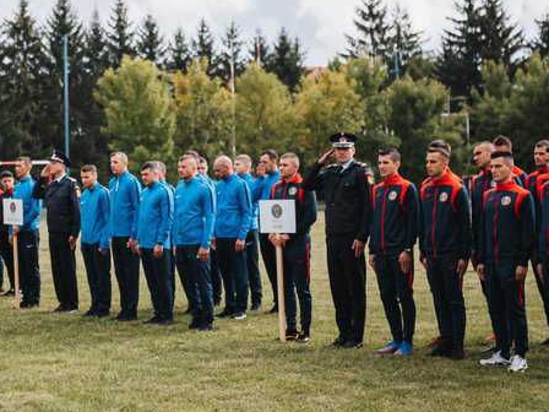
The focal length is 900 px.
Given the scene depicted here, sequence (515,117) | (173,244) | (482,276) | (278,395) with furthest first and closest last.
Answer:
1. (515,117)
2. (173,244)
3. (482,276)
4. (278,395)

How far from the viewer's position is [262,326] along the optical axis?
12976 mm

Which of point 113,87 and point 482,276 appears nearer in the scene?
point 482,276

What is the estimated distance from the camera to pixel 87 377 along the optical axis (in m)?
9.29

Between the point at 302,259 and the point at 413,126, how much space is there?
46.8 m

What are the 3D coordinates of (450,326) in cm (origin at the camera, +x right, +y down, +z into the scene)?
(193, 133, 1078)

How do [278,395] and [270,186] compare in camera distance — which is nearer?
[278,395]

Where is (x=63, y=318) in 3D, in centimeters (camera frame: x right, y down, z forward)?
(-324, 173, 1369)

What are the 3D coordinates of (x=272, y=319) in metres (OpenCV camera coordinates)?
(-0.06, 1.67, 13.77)

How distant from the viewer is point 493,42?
256 feet

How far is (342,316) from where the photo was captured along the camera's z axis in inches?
450

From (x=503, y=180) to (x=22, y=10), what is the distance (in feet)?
235

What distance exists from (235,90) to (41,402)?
55048mm

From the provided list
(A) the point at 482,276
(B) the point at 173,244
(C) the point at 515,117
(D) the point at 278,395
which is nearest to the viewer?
(D) the point at 278,395

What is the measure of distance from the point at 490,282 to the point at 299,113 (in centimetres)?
5164

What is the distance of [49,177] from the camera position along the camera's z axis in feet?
49.5

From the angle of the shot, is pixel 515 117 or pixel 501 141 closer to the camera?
pixel 501 141

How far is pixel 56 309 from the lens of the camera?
14.7m

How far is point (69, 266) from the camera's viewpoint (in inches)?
574

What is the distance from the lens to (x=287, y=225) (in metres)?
11.6

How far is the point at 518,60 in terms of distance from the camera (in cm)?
7644

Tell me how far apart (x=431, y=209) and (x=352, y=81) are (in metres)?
52.1

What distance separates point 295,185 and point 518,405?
5041mm
